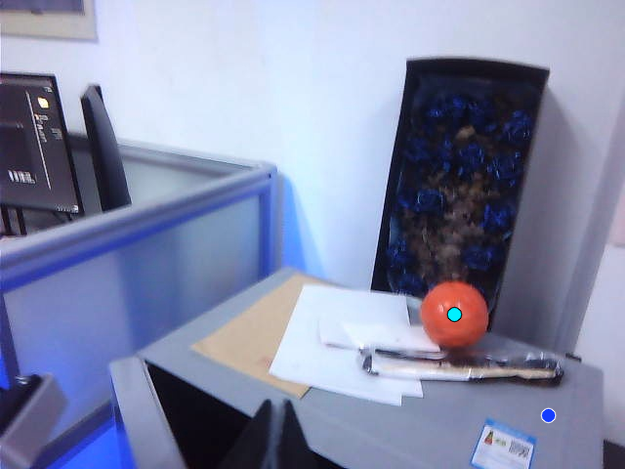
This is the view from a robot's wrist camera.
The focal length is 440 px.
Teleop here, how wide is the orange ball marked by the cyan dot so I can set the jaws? 74 mm
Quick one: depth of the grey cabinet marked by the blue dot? 438 mm
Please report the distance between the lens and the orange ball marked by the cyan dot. 501 mm
